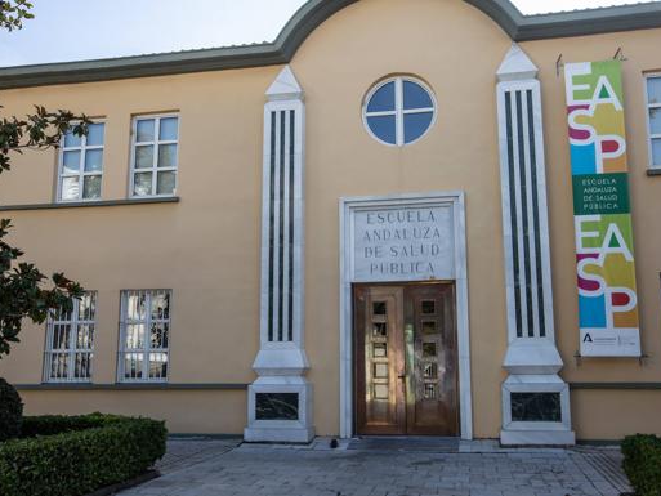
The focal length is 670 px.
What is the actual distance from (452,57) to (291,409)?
21.1ft

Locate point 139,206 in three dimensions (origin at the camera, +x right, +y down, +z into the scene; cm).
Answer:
(-346, -75, 1230)

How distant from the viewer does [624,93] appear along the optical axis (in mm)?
10617

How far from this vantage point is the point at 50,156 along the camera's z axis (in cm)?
1300

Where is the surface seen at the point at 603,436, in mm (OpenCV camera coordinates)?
(4093, 2820, 9861)

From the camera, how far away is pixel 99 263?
12.3 meters

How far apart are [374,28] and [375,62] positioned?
632mm

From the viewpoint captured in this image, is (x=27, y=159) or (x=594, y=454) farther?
(x=27, y=159)

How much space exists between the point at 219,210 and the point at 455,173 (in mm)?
4194

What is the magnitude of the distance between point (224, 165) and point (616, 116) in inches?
263

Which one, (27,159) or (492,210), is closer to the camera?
(492,210)

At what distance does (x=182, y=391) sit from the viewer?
11587mm

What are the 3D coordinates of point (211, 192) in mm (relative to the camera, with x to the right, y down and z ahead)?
(-2117, -991, 12047)

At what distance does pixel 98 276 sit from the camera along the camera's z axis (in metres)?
12.3

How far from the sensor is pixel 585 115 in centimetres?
1051

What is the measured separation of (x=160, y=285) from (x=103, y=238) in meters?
1.45

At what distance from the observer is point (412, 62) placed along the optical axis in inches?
450

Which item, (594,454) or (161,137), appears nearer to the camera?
(594,454)

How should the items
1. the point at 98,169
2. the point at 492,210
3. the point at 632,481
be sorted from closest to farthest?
the point at 632,481 → the point at 492,210 → the point at 98,169

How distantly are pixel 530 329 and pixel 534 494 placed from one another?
10.8 feet

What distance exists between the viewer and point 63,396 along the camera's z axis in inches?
475

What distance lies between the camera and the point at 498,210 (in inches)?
423

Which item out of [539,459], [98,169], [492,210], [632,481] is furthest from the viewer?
[98,169]
